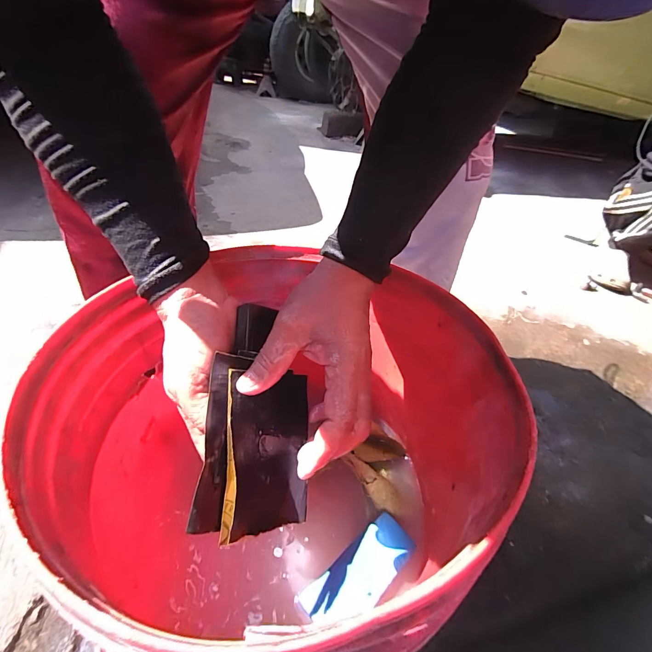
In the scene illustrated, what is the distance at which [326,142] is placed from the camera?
7.295ft

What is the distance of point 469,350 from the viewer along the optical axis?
275 millimetres

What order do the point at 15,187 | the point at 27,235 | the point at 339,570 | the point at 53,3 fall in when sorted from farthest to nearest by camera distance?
the point at 15,187, the point at 27,235, the point at 339,570, the point at 53,3

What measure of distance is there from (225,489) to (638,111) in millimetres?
2589

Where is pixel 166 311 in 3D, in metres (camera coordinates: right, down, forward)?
(-0.118, -0.011, 0.256)

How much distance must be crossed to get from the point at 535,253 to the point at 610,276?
0.409 meters

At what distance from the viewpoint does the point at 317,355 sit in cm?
24.0

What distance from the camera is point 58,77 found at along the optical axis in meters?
0.217

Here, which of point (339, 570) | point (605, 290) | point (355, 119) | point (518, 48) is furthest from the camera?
point (355, 119)

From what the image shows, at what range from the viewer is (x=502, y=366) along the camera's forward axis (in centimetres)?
23.7

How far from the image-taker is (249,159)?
1.900 m

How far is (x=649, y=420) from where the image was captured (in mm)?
730

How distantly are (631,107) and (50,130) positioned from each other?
8.486 feet

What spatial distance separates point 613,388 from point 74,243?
100.7cm

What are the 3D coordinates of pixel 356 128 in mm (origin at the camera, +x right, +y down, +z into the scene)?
(198, -1304, 2284)

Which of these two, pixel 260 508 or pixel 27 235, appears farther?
pixel 27 235

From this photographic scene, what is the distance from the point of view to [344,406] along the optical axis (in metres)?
0.227

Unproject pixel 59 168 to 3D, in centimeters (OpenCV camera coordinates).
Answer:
(-18.0, -10.6, 23.4)

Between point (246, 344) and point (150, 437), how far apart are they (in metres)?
0.164

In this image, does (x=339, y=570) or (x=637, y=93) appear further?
(x=637, y=93)

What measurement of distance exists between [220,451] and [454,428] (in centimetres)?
19.2

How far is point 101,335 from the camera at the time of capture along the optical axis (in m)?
0.262

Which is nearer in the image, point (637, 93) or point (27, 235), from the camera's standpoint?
point (27, 235)
